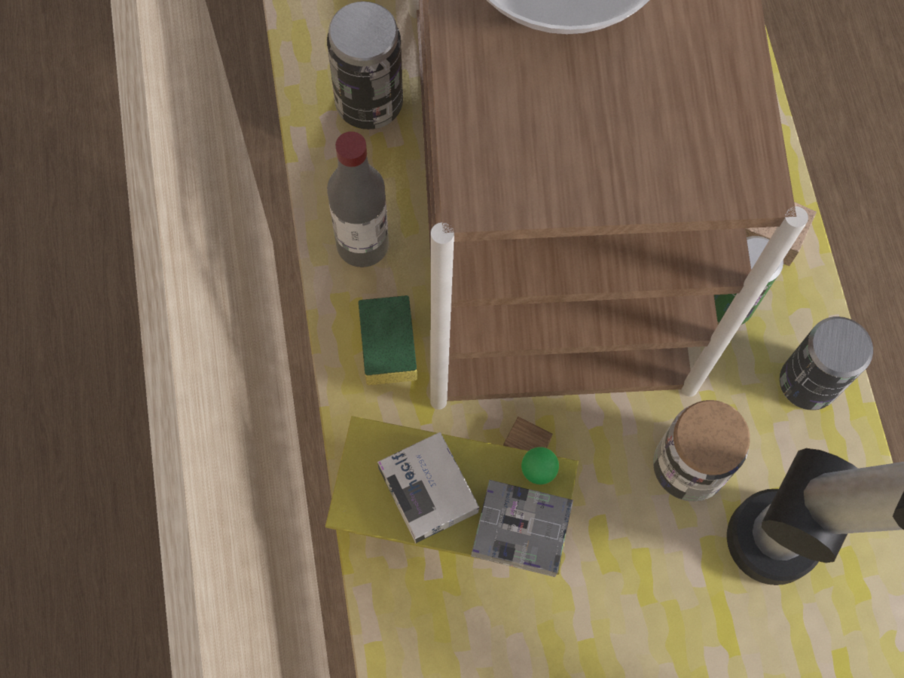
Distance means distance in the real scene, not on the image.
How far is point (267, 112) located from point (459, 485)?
1.460m

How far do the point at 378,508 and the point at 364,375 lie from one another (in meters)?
0.193

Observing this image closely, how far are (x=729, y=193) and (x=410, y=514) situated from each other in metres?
0.447

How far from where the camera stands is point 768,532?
1.208 metres

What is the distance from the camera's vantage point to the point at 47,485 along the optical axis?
226.8cm

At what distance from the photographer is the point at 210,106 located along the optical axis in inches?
60.58

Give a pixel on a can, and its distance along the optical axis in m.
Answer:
(826, 363), 1.292 m

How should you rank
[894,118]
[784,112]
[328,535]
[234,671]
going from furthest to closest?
[894,118] → [328,535] → [784,112] → [234,671]

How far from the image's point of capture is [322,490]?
7.458 ft

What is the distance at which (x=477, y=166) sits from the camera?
3.305 ft

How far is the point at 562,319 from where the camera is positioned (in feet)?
4.152

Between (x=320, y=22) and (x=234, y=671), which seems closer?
(x=234, y=671)

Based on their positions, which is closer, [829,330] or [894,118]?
[829,330]

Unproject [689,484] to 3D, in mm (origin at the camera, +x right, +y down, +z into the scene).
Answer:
(241, 147, 1300)

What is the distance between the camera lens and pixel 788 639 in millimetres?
1318

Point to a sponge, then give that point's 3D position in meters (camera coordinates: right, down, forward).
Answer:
(387,340), at (-0.069, 0.001, 1.379)

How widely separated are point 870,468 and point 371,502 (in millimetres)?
471

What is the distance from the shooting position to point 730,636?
1.319 meters

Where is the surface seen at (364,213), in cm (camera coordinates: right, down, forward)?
(-9.0, -12.9, 132.4)
